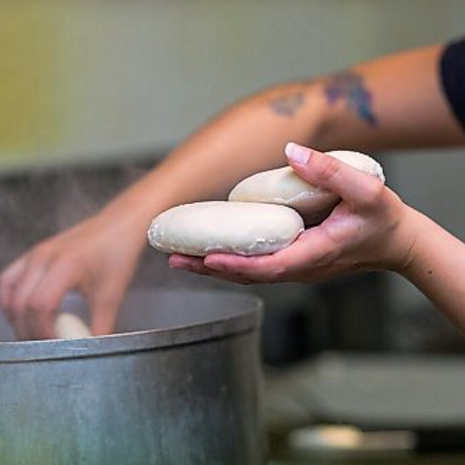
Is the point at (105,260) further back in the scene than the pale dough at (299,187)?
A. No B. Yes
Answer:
B
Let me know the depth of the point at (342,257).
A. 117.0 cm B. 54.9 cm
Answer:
A
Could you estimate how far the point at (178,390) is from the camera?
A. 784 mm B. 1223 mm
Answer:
B
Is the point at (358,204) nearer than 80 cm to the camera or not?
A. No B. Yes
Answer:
A
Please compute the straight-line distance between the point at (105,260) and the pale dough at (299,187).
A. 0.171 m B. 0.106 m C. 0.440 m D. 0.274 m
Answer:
D
